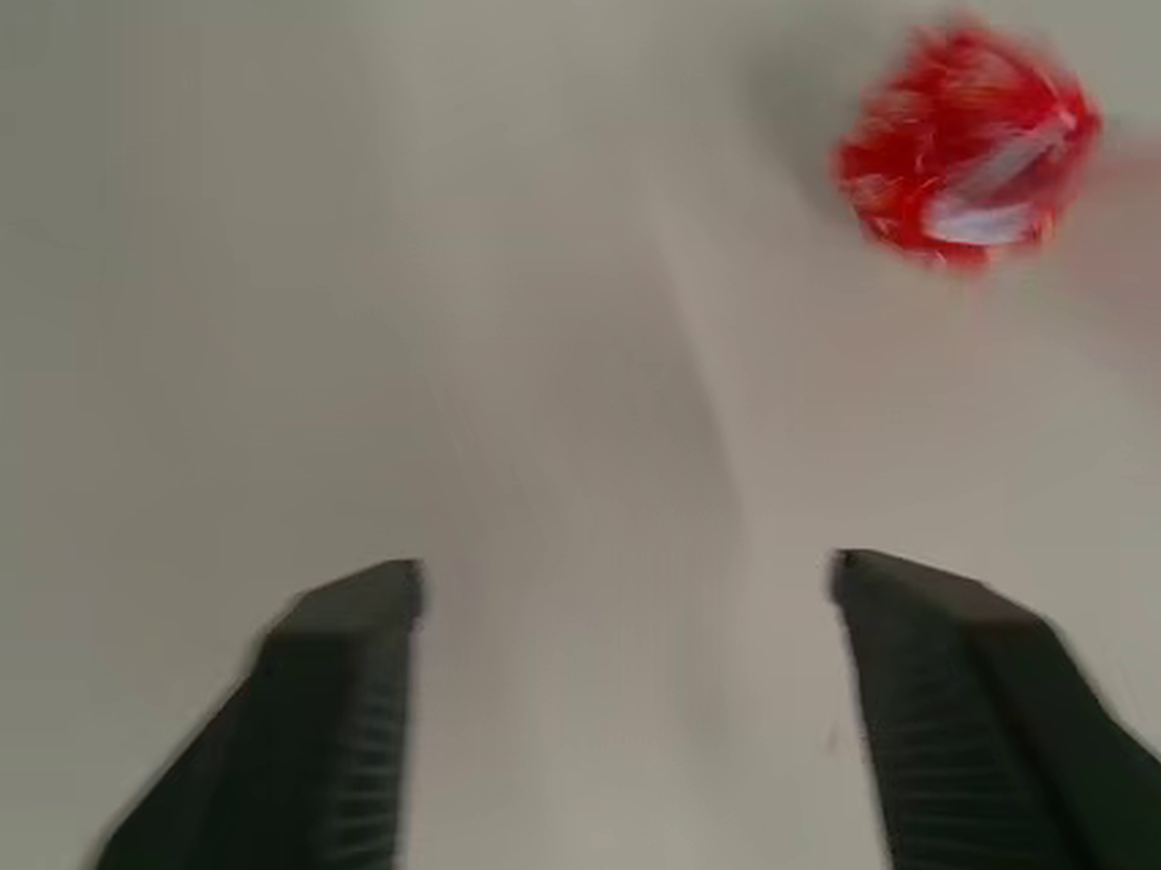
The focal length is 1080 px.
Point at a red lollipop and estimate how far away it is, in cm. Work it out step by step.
Position in the image: (963, 142)
Edge pixels: (904, 254), (1030, 48)
Span in pixels = sqrt((1030 - 904)**2 + (254 - 48)**2) = 241 px
Actual span ~ 2.9 cm
Distance = focal length * actual span / span in pixels = 1080 * 2.9 / 241 = 13.0 cm
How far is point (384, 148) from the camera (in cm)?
14.2
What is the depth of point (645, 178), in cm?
14.2
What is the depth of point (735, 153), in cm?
14.2
